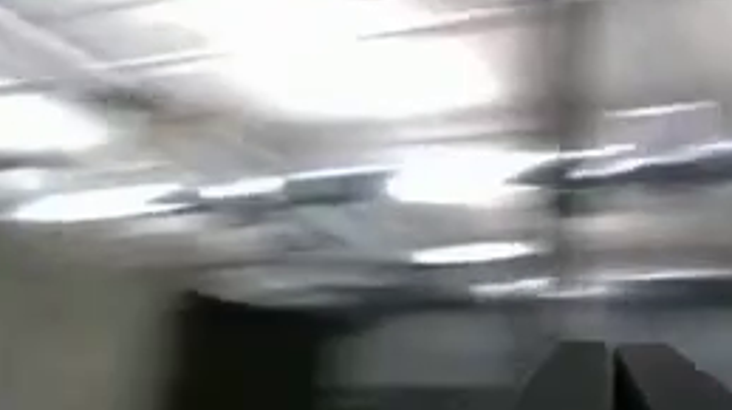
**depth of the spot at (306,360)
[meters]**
3.54 metres

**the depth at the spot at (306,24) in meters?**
2.01 metres

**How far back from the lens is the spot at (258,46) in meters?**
2.12 metres

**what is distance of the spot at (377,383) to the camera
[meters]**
3.48 metres

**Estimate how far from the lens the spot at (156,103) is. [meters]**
2.43 metres

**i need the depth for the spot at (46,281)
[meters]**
2.93 metres

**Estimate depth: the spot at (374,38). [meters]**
2.03 metres

